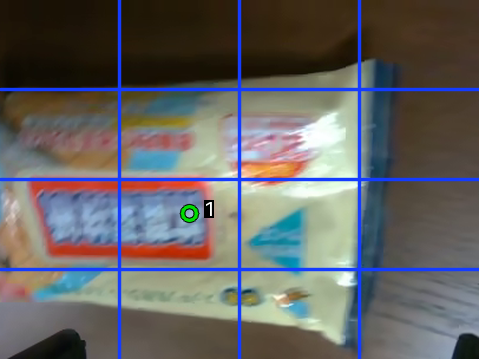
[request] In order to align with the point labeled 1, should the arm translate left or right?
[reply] left
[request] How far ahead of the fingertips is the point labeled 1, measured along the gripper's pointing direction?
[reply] 0.086 metres
